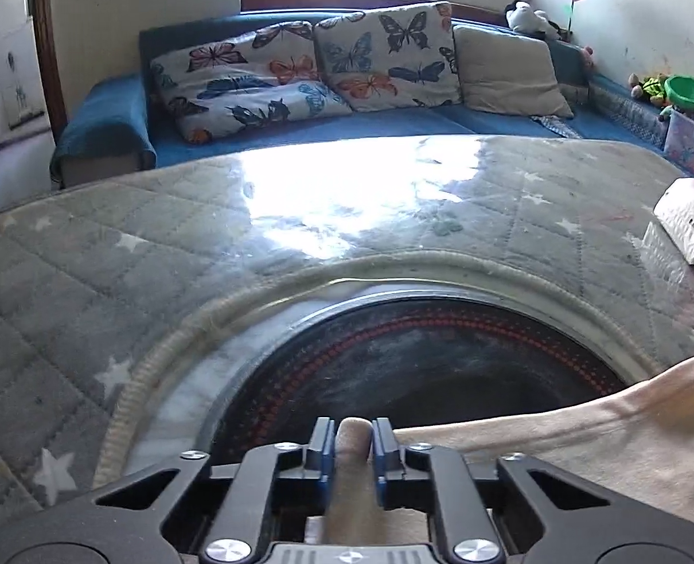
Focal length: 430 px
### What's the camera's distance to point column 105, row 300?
23 centimeters

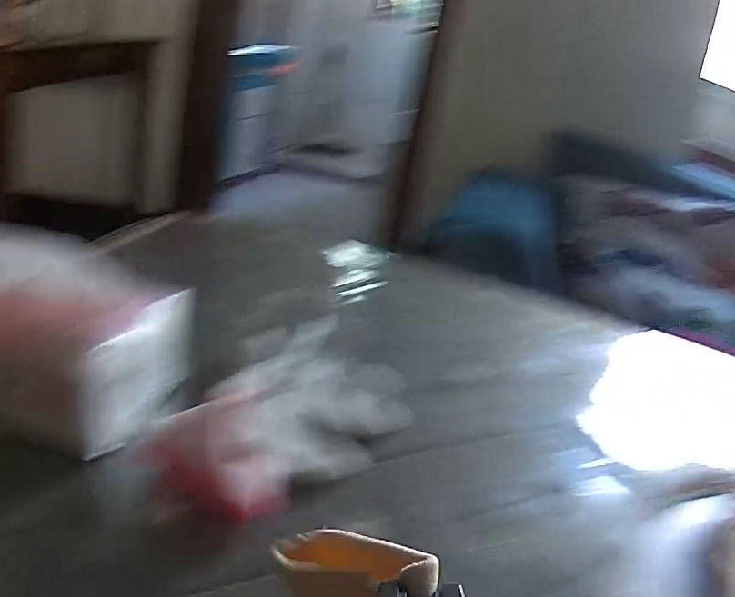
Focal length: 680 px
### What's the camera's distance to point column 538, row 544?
30 centimeters

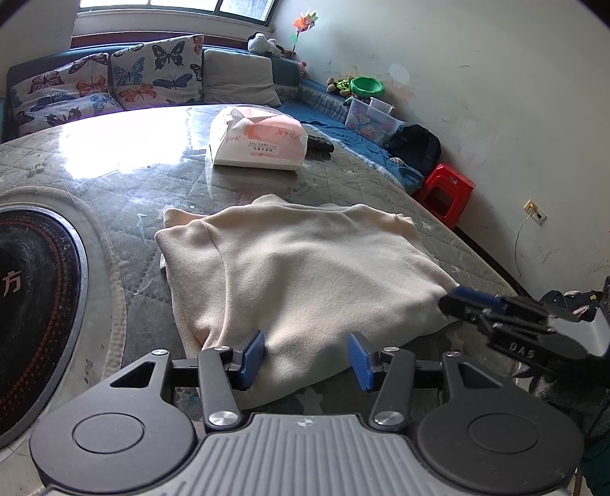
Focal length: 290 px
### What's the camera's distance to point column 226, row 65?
155 centimeters

